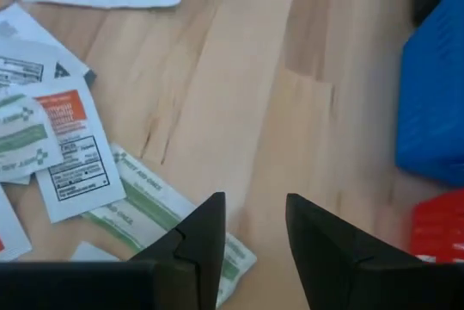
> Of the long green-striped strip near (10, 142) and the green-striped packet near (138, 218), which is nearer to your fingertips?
the green-striped packet
